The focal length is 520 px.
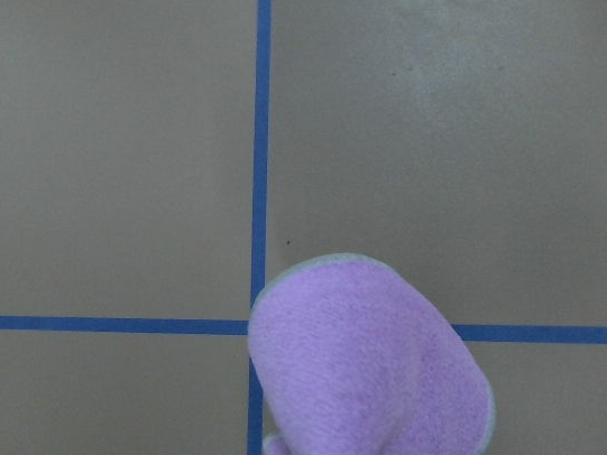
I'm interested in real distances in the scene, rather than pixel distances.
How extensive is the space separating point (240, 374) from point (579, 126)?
264 mm

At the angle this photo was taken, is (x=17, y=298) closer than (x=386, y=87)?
No

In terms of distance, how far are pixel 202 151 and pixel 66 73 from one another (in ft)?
0.427

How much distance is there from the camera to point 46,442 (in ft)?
1.195

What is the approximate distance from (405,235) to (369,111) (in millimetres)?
86

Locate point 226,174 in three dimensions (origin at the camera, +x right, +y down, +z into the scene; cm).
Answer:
(-5.4, -3.7, 36.0)

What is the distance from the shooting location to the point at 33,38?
1.319 feet

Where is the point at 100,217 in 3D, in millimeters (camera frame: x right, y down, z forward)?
(-148, -7, 375)

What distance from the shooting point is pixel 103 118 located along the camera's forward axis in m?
0.383

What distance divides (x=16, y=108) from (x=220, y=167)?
17.7cm

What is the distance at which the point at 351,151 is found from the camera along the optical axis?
346 millimetres

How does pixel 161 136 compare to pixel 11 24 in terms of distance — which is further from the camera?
pixel 11 24

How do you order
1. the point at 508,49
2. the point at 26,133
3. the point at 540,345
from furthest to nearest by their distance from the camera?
the point at 26,133, the point at 508,49, the point at 540,345

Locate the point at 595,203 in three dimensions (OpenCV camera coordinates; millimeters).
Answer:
(174, -14, 315)

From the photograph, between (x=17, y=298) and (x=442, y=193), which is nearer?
(x=442, y=193)

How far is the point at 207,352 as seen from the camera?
1.146 feet

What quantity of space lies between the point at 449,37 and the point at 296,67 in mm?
101

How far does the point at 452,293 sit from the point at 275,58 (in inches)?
7.78

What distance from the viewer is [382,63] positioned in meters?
0.348

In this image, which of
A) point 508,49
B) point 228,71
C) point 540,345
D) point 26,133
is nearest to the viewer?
point 540,345

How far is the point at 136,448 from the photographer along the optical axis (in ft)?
1.153

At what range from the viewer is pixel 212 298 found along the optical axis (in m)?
0.353

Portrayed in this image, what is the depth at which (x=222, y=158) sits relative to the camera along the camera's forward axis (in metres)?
0.362
